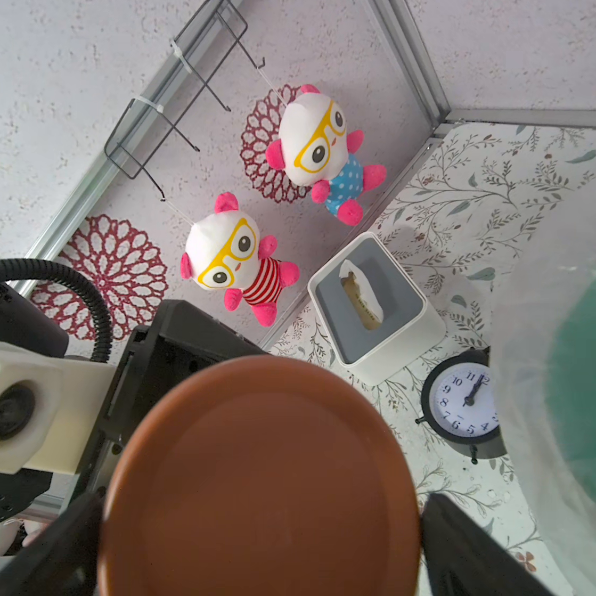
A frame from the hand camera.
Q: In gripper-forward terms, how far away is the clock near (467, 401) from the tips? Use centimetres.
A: Approximately 21.7 centimetres
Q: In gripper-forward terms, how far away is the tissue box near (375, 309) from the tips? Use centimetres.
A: Approximately 34.6 centimetres
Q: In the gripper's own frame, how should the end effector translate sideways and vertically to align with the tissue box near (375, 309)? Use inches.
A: Right: 5.5 inches, down: 4.4 inches
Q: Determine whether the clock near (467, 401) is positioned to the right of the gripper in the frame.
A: Yes
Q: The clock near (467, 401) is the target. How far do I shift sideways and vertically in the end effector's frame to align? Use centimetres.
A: Right: 19.9 centimetres, down: 14.2 centimetres
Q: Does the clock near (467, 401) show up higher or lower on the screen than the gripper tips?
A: Higher
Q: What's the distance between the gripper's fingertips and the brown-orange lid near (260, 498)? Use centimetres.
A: Approximately 1.6 centimetres
